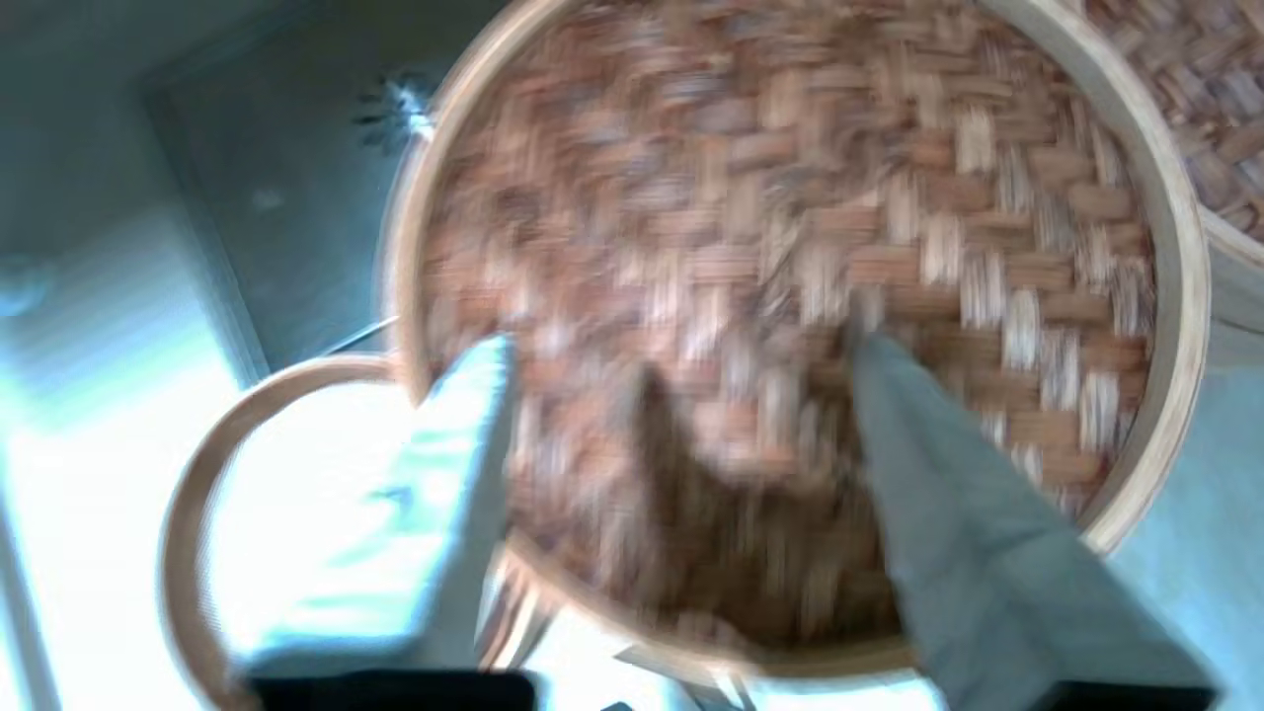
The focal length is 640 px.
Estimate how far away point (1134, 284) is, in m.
0.21
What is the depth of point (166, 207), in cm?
54.5
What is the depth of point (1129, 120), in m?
0.21
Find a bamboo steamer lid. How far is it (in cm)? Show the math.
Location: (708, 171)
Endpoints: (397, 338), (1205, 338)
Span in pixels = 1205 - 397 = 808 px
Actual span ≈ 26.5 cm
Distance from the camera = focal length × actual span / span in pixels = 640 × 26.5 / 808 = 21.0 cm
